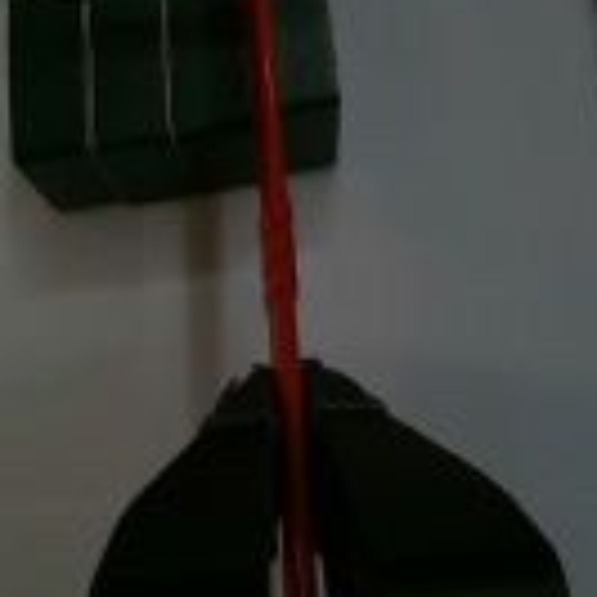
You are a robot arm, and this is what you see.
Prompt: From this vantage point, how far off is pixel [87, 437]? Tell me briefly.
Response: Approximately 20.4cm.

Prompt: is the camera less than 30cm away from pixel [487, 154]
Reply YES or NO.
Response: YES

Prompt: How far into the scene is pixel [92, 558], counting from the camera? Answer in a sentence.
Response: Its depth is about 19.9cm.

Prompt: Pixel [74, 410] — depth? Tell me briefly.
Response: 20.6cm, roughly.

Prompt: Depth of pixel [518, 11] from the viewer? Tell me briefly.
Response: About 22.3cm.

Prompt: What's the range from the camera to pixel [513, 392]? Answer in a sentence.
Response: I'd estimate 20.4cm.

Prompt: From the camera, how far is pixel [123, 204]? Tell me briefly.
Response: About 21.2cm from the camera.

